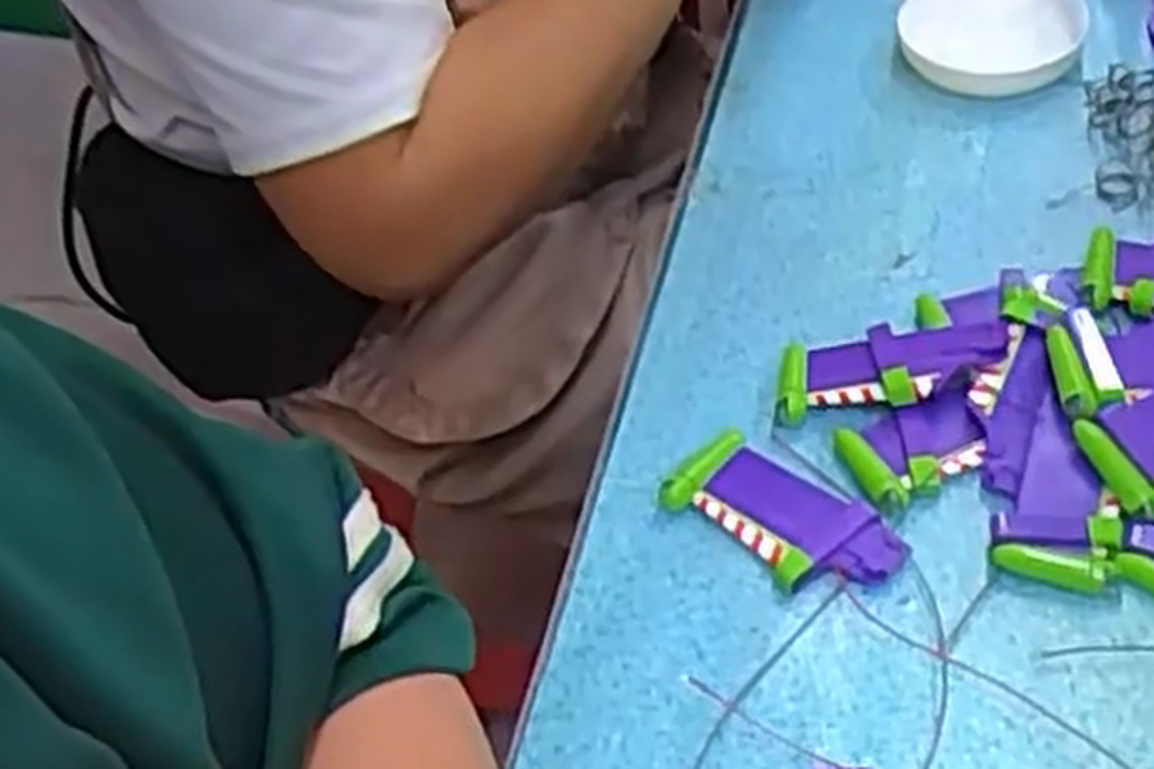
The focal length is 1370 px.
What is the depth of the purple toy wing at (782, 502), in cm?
50.0
